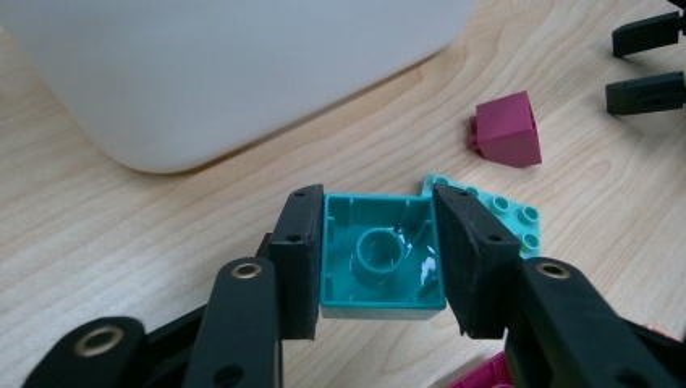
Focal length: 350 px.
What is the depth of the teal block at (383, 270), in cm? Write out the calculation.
True span ≈ 3.3 cm
Edges: (383, 196), (383, 319)
Apparent span = 319 − 196 = 123 px
Depth = focal length × true span ÷ apparent span = 350 × 3.3 ÷ 123 = 9.4 cm
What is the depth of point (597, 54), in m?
0.295
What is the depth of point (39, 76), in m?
0.191
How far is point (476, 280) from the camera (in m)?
0.075
